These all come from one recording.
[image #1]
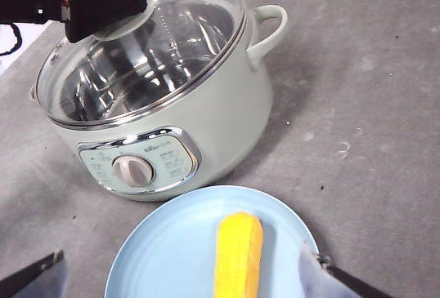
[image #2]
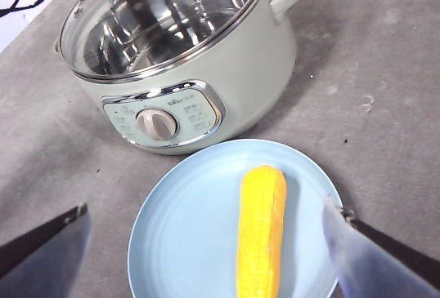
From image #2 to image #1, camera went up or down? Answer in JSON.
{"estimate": "up"}

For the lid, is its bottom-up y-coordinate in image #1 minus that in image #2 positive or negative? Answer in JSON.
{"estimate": "negative"}

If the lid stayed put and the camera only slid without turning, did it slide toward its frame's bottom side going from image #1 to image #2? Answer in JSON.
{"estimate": "yes"}

